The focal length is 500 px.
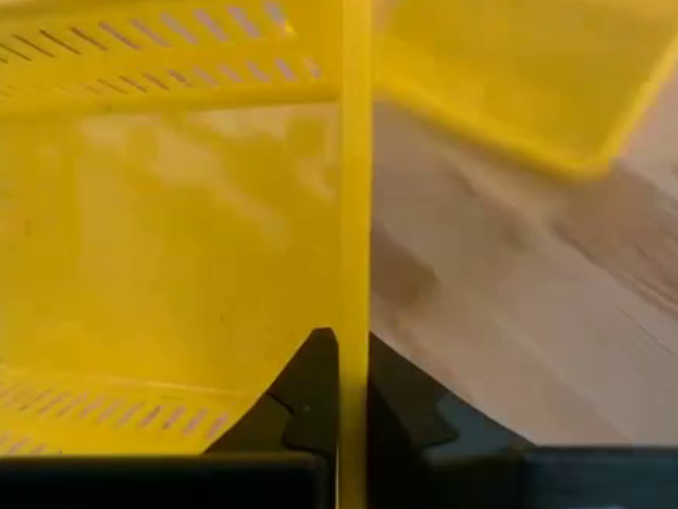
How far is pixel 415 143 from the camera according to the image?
255mm

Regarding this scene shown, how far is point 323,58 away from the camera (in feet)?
0.47

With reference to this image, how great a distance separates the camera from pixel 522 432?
0.22 m

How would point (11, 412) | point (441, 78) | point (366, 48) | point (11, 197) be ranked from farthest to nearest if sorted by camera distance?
point (441, 78) → point (11, 197) → point (11, 412) → point (366, 48)

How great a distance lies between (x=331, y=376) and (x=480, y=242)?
0.562 ft

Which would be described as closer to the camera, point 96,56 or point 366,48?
point 366,48

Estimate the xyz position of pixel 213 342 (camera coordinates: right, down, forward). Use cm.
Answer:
(-4.7, 3.3, 18.3)

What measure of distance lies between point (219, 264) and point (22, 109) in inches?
3.96

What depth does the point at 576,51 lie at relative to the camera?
0.23 meters

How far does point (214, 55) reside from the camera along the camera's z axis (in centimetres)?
14.1

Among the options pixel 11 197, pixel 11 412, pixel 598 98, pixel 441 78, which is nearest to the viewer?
pixel 11 412

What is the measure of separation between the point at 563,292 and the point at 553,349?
2.5cm

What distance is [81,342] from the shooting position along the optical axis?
19.6 cm

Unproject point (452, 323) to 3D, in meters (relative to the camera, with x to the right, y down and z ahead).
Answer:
(0.051, 0.032, 0.235)

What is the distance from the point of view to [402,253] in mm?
249

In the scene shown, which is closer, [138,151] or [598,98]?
[138,151]

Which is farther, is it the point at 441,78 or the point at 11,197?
the point at 441,78

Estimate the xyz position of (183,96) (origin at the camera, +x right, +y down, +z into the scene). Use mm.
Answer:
(-54, -55, 170)

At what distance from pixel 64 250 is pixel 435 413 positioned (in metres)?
0.18

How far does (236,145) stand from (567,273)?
0.15 m

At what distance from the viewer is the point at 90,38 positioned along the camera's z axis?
0.424ft

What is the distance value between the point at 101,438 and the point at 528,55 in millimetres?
238

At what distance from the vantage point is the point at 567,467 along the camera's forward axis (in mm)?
35
